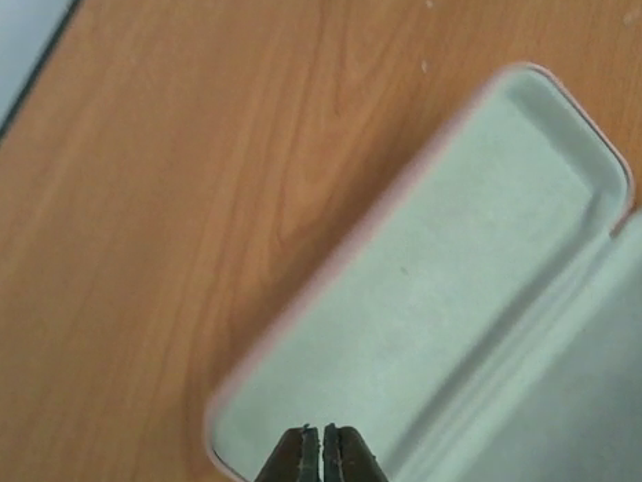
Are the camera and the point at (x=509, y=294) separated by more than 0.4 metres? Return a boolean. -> false
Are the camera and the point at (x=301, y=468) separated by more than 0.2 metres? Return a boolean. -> false
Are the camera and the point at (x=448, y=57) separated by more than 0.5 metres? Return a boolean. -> false
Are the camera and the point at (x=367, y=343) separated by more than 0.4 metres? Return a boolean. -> false
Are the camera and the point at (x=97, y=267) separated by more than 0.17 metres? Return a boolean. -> true
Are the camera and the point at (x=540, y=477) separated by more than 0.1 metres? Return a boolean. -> true
